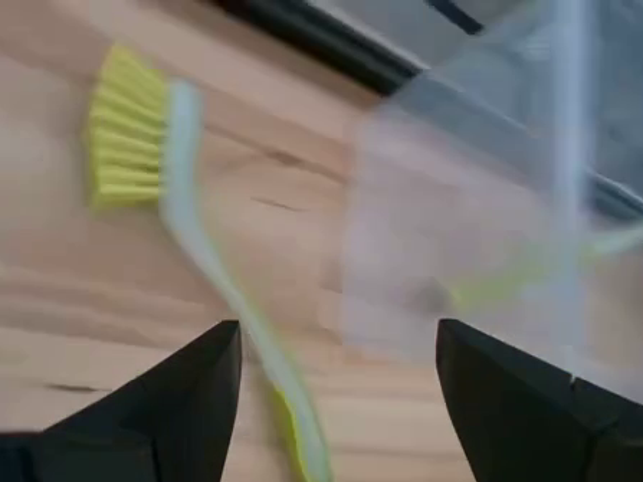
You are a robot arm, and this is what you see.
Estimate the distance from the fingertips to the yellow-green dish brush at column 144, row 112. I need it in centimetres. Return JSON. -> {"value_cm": 13.9}
